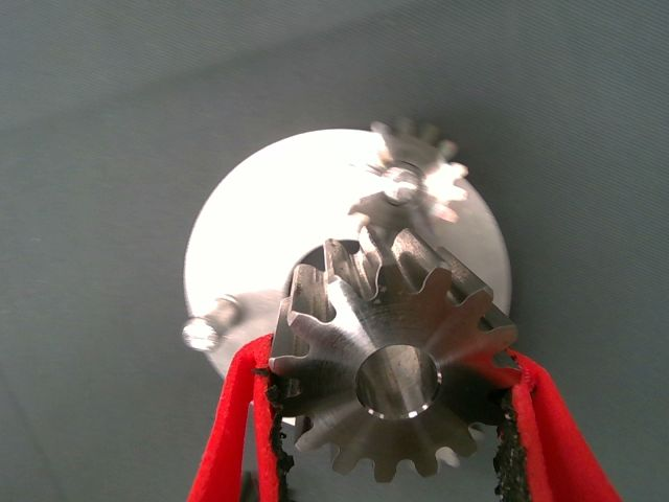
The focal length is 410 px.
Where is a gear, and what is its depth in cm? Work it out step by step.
Position in the image: (382, 358)
Opposite edges: (292, 292), (467, 426)
Span in the image = √((467 − 292)² + (426 − 292)²) = 220 px
Real span ≈ 4.4 cm
Distance from the camera = focal length × real span / span in the image = 410 × 4.4 / 220 = 8.2 cm
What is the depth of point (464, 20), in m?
0.16
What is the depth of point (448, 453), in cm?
9.4
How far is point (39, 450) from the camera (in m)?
0.22
